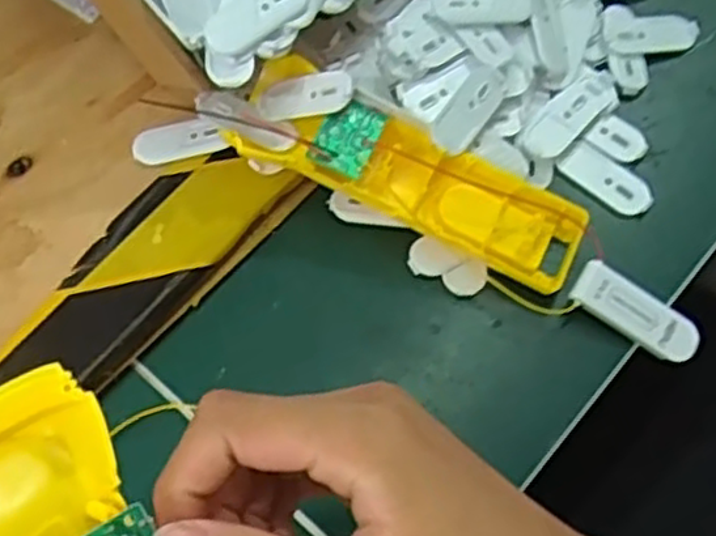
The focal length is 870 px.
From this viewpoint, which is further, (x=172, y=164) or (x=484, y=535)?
(x=172, y=164)

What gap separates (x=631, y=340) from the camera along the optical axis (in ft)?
1.24

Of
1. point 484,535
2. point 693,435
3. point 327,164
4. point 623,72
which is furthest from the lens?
point 693,435

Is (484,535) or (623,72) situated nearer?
(484,535)

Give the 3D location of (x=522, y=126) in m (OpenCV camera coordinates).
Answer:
(0.077, -0.066, 0.404)

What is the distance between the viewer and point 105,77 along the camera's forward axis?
42.2cm

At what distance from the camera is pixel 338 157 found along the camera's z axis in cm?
37.4

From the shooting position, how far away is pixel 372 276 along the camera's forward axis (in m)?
0.39

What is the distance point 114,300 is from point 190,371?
0.04 meters

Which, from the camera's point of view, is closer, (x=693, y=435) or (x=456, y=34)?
(x=456, y=34)

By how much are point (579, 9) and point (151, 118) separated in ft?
0.70

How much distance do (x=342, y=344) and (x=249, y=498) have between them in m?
0.13

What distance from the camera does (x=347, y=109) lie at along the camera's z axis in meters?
0.38

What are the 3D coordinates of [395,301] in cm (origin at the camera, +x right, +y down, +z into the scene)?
(1.7, 1.5, 38.9)

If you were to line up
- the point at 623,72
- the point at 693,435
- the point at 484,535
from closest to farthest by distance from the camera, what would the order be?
the point at 484,535, the point at 623,72, the point at 693,435

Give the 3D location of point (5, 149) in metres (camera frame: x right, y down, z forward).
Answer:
(-0.168, -0.056, 0.412)

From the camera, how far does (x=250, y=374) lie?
38.2 centimetres

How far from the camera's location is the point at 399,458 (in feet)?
0.75

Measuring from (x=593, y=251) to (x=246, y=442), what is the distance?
207 millimetres

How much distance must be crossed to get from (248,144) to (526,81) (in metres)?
0.13

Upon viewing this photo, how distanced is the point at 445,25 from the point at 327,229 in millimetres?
108

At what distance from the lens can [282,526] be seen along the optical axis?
0.27 m

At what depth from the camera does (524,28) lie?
0.41m
